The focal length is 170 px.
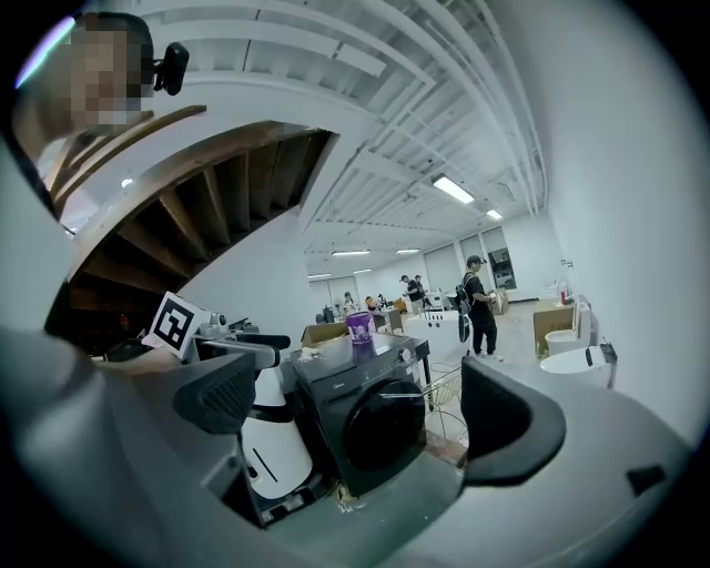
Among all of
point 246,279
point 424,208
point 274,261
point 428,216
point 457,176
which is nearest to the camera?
point 246,279

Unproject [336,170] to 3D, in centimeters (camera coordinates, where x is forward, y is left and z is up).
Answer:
(146.5, 17.7, 106.2)

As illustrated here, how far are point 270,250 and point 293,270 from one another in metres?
0.367

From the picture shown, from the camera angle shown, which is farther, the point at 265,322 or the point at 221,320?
the point at 265,322

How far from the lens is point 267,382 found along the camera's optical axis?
63.1cm

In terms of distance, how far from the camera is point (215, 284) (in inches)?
56.97

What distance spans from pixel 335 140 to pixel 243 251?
57.48 inches

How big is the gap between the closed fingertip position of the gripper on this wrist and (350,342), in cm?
101.9

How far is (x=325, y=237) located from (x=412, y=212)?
6.502 ft

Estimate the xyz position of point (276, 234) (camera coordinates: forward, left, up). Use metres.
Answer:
(1.919, 0.959, 0.547)

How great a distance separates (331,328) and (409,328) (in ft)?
9.107

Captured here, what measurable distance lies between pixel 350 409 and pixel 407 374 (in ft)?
1.164

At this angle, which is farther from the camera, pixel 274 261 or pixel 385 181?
pixel 385 181

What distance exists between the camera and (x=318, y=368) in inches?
27.30

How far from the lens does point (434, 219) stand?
3800 mm

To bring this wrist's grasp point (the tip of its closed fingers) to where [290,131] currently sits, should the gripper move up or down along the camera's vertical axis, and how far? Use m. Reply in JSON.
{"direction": "up", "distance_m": 1.013}

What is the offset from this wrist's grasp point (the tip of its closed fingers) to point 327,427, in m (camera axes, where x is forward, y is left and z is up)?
(0.446, 0.104, -0.559)

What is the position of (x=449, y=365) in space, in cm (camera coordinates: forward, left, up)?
(231.6, -152.7, -139.3)

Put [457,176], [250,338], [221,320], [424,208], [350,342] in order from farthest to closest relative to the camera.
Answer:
[424,208] → [457,176] → [350,342] → [250,338] → [221,320]

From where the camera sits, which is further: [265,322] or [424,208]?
[424,208]

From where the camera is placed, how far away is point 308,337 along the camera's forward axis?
145.4 cm

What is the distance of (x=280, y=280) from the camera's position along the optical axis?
6.105 ft

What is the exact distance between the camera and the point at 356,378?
650 millimetres

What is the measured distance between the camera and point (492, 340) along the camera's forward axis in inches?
79.41

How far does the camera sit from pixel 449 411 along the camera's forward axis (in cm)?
134.8

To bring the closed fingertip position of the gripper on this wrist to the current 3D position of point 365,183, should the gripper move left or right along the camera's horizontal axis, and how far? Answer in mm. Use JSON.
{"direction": "right", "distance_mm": 154}

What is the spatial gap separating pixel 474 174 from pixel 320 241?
335.2 cm
